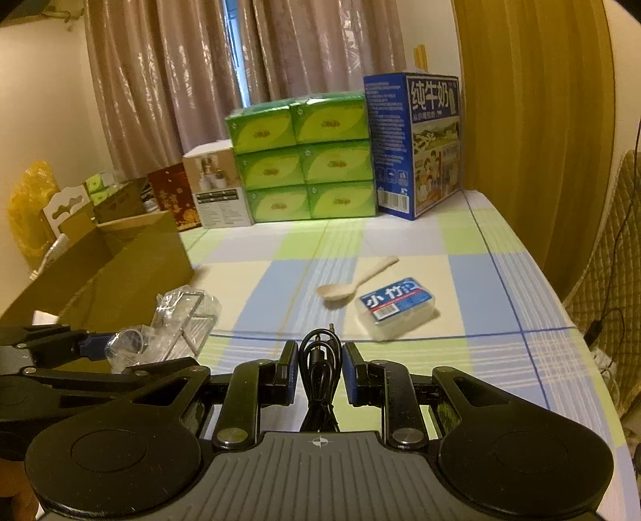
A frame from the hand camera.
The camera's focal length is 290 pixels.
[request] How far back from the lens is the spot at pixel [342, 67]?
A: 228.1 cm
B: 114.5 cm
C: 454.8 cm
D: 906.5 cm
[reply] B
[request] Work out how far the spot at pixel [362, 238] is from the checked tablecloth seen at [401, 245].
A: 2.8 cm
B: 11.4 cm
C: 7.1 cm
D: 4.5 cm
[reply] C
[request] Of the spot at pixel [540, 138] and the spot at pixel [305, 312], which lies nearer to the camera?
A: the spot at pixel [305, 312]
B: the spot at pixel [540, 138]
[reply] A
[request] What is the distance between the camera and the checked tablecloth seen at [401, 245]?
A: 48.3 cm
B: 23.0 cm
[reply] A
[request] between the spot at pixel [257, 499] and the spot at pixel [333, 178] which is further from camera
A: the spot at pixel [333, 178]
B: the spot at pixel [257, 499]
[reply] A
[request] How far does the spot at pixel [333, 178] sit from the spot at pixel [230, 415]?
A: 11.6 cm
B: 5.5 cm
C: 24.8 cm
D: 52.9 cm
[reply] D
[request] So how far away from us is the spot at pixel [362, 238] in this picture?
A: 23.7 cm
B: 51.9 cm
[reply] B
